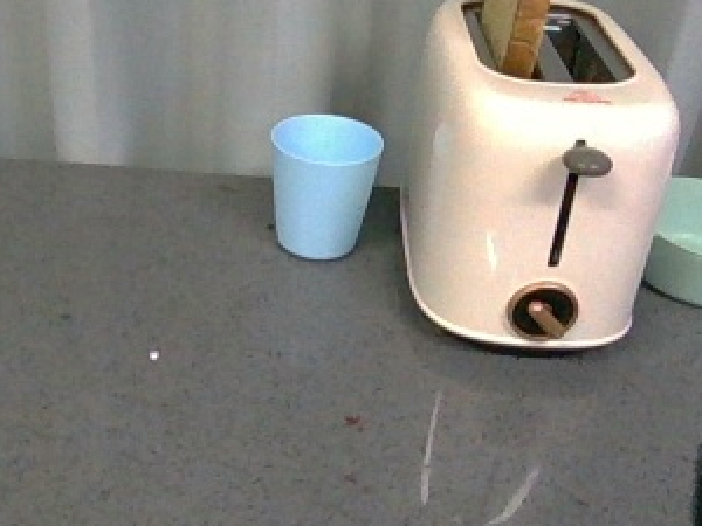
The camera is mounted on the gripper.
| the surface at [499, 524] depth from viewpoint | 18.7 inches |
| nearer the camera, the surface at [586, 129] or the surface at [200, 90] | the surface at [586, 129] |
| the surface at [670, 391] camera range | 23.0 inches |
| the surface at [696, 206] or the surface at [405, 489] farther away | the surface at [696, 206] |
